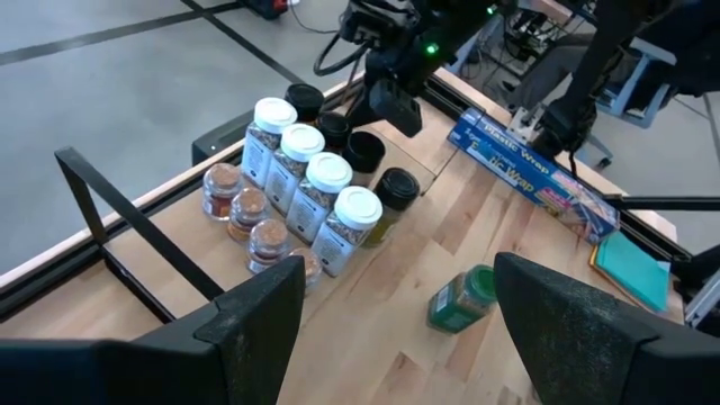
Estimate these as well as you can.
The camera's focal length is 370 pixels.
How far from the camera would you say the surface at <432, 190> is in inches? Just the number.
24.9
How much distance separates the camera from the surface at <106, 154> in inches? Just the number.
56.2
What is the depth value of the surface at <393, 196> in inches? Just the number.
15.0
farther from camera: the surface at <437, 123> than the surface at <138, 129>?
no
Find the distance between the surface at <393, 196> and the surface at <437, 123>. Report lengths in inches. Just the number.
17.3
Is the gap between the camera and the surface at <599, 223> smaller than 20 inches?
no
